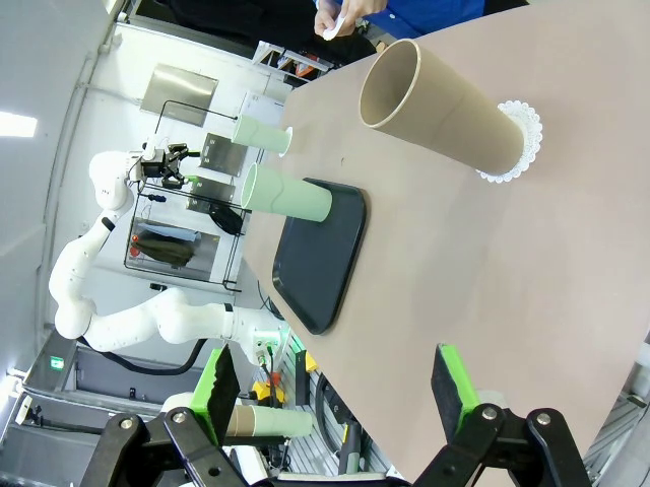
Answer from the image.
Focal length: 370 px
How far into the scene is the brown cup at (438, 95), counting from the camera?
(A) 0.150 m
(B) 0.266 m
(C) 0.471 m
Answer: B
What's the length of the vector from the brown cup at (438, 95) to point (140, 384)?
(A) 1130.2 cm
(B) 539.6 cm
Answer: B
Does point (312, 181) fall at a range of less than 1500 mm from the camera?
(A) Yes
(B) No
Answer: A
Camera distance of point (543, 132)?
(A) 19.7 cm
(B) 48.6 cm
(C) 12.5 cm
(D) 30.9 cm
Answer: D
